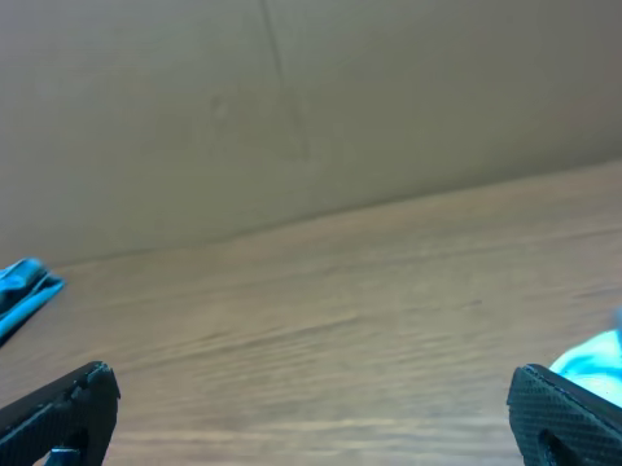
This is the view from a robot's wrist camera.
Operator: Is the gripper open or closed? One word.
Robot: Open
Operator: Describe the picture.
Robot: Two dark gripper fingers reach over a wooden surface beside a plain grayish wall, with blue cloth-like items partly visible at the left and right edges.
Operator: The spot at (601,361) — how far ahead of the fingertips along the approach axis?
Robot: It's 0.145 m.
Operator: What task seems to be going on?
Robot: A robot or hand-held gripper seems to be handling pieces of blue cloth on a wooden surface.
Operator: Left or right of the claw is the spot at (601,361)?
Robot: Right, as far as I can tell.
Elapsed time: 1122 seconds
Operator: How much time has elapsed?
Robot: The elapsed time is 1122 seconds.
